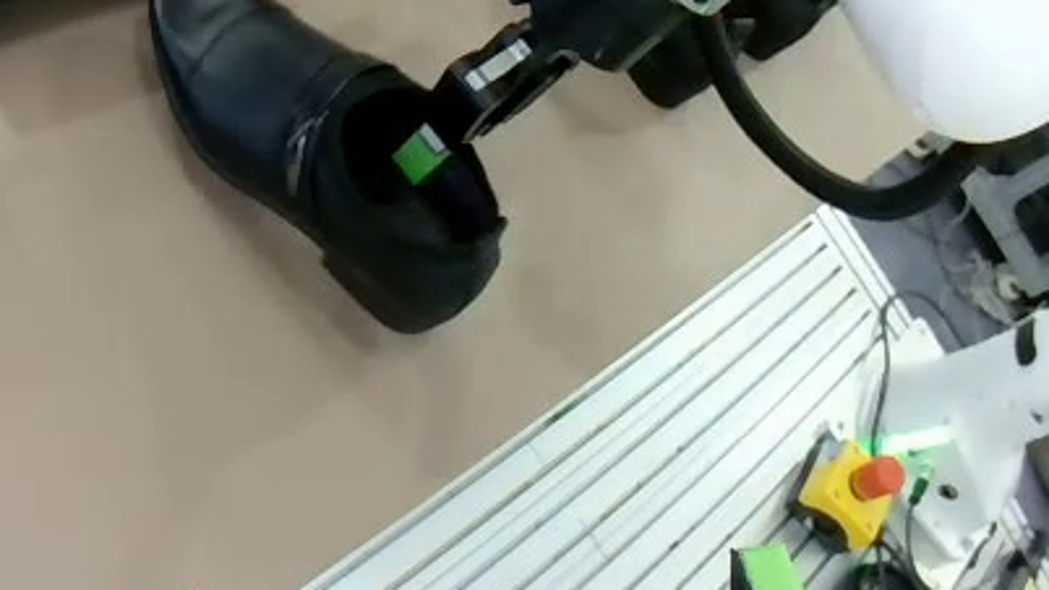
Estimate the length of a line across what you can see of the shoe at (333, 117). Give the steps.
Real size ≈ 10.2 cm
Endpoints: (258, 200), (383, 63)
Size in pixels = √((383 − 258)² + (200 − 63)²) = 185 px
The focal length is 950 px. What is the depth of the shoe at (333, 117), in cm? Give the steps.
Distance = focal length × real size / size in pixels = 950 × 10.2 / 185 = 52.4 cm
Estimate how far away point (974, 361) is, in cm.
85.1
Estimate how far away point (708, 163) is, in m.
0.761
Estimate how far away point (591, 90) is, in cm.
72.9
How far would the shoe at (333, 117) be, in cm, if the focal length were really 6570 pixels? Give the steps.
Distance = focal length × real size / size in pixels = 6570 × 10.2 / 185 = 362.2 cm
